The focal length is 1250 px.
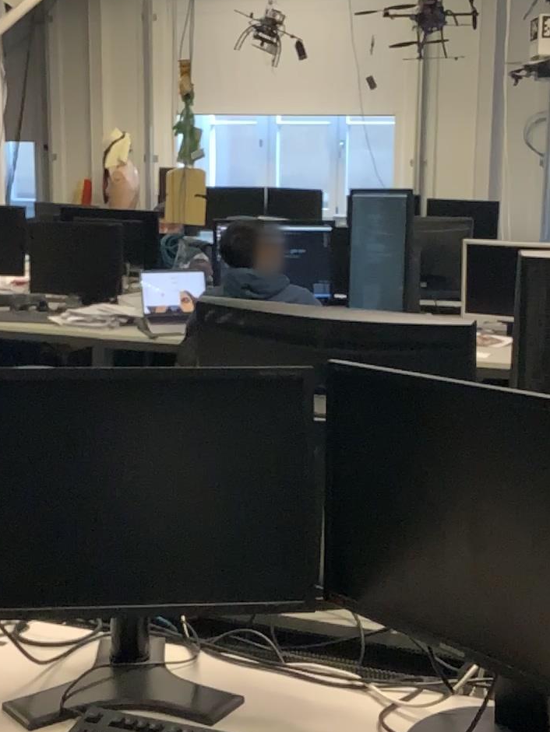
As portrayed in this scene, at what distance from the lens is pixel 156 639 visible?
210 cm

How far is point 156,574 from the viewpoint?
179 centimetres

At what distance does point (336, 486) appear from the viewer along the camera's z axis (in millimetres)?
1803

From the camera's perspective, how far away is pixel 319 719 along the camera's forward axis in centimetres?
179

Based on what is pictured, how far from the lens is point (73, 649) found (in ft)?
6.71

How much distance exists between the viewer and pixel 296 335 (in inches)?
90.3

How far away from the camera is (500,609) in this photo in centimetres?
156

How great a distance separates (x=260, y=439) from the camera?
5.96 feet
